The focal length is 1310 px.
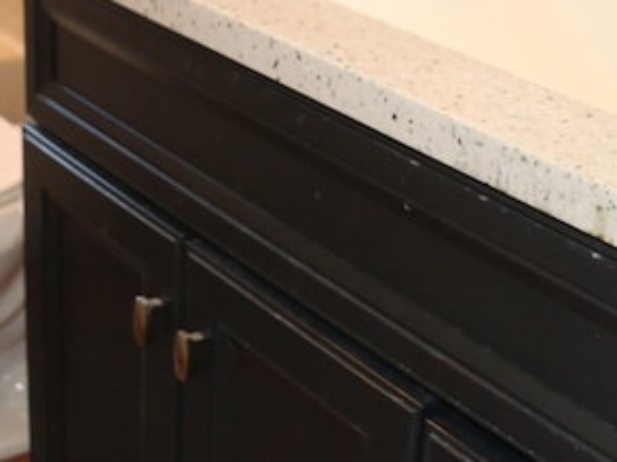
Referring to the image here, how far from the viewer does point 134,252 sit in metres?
1.20

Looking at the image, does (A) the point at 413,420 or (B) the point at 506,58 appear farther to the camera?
(B) the point at 506,58

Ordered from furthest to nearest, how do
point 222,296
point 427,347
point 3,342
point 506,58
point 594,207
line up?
1. point 3,342
2. point 506,58
3. point 222,296
4. point 427,347
5. point 594,207

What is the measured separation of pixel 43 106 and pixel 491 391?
631 millimetres

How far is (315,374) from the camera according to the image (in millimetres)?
1003

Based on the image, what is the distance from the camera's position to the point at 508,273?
819mm

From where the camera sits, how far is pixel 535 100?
854mm

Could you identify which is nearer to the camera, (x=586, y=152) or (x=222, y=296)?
(x=586, y=152)

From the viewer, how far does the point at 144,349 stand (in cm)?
121

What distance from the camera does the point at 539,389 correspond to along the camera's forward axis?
0.81 metres

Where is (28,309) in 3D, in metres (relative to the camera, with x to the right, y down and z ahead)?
(-0.30, 0.08, 1.43)

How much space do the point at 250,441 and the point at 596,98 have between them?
0.46 m

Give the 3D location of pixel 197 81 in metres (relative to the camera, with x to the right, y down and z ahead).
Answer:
(-0.09, -0.12, 1.06)

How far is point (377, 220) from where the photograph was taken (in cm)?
92

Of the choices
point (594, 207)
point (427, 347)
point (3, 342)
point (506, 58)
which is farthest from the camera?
point (3, 342)

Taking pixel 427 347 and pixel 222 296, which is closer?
pixel 427 347

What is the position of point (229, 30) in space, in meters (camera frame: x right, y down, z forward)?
(-0.06, -0.15, 0.99)

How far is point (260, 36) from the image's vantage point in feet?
3.15

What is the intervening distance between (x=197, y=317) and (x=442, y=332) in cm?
31

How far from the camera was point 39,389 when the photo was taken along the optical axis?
4.74ft

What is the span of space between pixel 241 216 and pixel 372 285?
16 centimetres

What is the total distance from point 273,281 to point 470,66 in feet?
0.79

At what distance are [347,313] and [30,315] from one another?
0.57m
